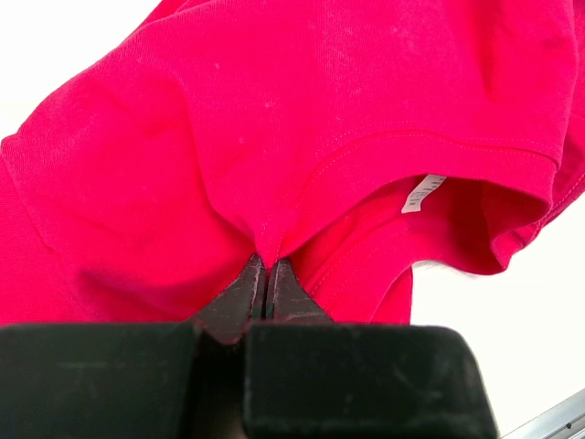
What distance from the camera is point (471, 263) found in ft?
0.712

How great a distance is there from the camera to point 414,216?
0.212 metres

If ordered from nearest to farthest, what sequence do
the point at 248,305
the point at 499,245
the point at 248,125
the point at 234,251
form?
1. the point at 248,305
2. the point at 248,125
3. the point at 234,251
4. the point at 499,245

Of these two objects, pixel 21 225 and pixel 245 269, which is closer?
pixel 245 269

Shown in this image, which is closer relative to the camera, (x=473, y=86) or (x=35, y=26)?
(x=473, y=86)

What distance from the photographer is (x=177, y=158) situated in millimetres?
170

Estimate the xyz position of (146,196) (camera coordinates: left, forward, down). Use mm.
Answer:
(66, 170, -13)

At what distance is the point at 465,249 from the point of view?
0.217 m

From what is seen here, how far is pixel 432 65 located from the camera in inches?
6.61

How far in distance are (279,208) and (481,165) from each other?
96mm

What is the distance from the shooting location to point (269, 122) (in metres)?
0.157

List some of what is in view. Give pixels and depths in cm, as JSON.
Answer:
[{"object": "t-shirt", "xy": [274, 119], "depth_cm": 15.8}]

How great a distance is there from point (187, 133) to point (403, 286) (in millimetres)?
151

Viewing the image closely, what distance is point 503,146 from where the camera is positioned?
164mm

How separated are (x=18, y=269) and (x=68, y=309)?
0.031 metres

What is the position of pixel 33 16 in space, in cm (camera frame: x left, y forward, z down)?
(15.8, 22.2, -13.0)

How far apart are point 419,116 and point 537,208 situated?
0.260ft

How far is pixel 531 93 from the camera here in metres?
0.172
